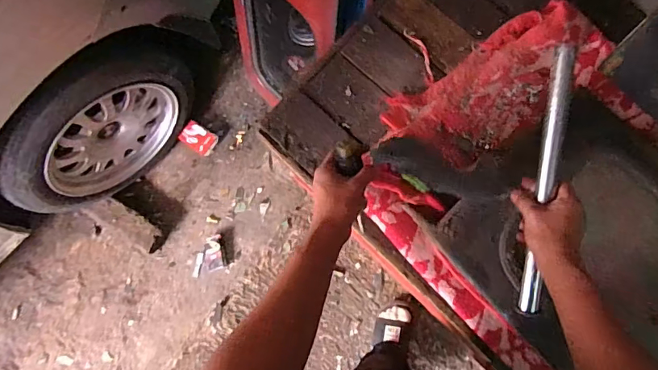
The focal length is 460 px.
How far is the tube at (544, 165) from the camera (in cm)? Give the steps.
Endpoints: (566, 43), (527, 314)
True span ≈ 33.6 cm
Apparent span = sqrt((566 - 527)^2 + (314 - 43)^2) = 274 px
Depth = focal length * true span / apparent span = 460 * 33.6 / 274 = 56.4 cm
